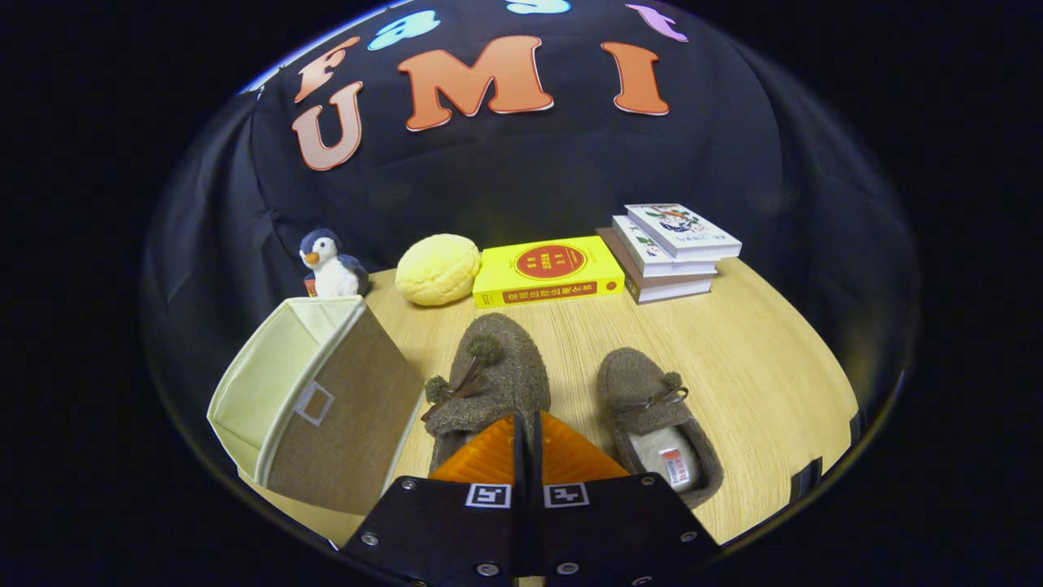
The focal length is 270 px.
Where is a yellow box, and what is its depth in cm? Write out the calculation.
Location: (566, 267)
Edges: (475, 279), (617, 263)
Apparent size = √((617 - 475)² + (279 - 263)²) = 143 px
Physical size ≈ 26.6 cm
Distance = focal length · physical size / apparent size = 270 · 26.6 / 143 = 50.2 cm
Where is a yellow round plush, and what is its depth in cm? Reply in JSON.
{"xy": [440, 263], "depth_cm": 44.0}
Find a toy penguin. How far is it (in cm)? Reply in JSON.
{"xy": [342, 275], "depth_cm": 49.5}
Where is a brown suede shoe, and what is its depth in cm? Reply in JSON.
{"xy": [664, 447], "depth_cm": 17.2}
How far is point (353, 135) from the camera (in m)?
0.461
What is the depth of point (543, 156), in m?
0.562
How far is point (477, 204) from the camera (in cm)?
64.4
